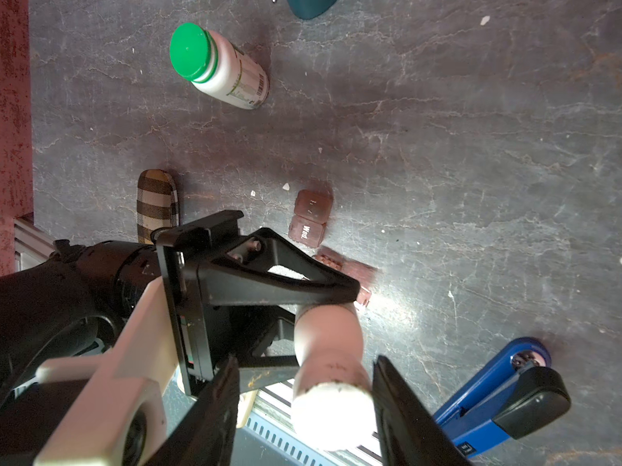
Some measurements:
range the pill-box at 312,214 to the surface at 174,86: 257 mm
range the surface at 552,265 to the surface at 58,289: 393 mm
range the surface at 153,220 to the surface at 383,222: 305 mm
